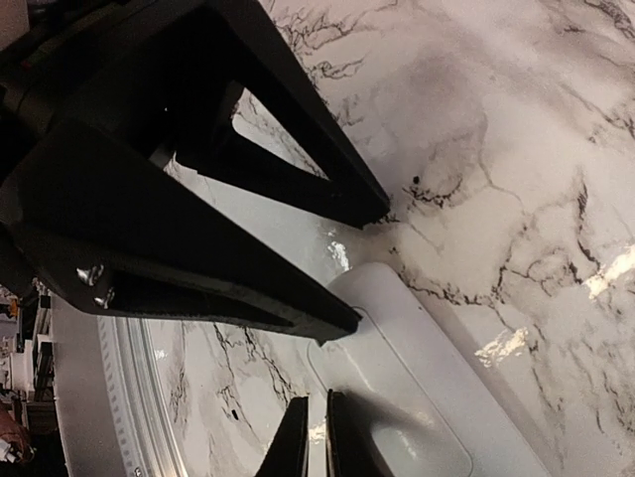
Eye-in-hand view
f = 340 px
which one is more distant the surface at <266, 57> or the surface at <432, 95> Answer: The surface at <432, 95>.
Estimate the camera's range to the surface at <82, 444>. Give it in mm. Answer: 342 millimeters.
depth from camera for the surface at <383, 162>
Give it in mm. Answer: 125 millimeters.
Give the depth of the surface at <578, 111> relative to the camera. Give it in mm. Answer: 79 millimeters.
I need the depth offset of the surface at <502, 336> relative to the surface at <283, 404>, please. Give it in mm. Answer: -48 millimeters.
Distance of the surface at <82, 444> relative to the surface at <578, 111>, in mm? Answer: 582 millimeters.
